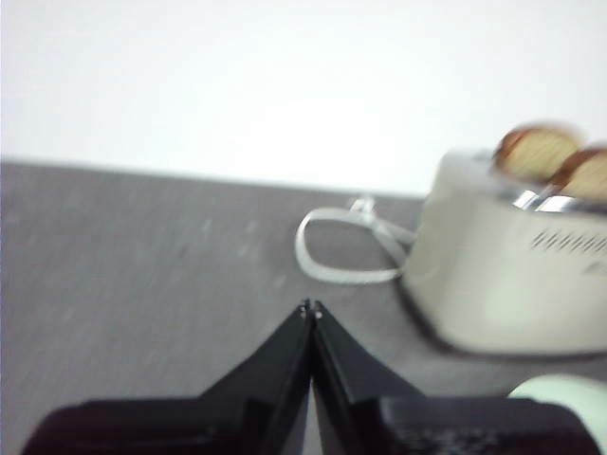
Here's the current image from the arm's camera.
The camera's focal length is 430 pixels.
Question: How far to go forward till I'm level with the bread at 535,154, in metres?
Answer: 0.347m

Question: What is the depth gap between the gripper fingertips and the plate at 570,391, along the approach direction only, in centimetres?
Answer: 20.9cm

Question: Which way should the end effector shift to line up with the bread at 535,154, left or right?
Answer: right

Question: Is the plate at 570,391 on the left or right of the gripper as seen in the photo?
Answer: right

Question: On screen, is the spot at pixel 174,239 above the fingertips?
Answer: yes

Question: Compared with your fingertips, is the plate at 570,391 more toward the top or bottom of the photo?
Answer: bottom

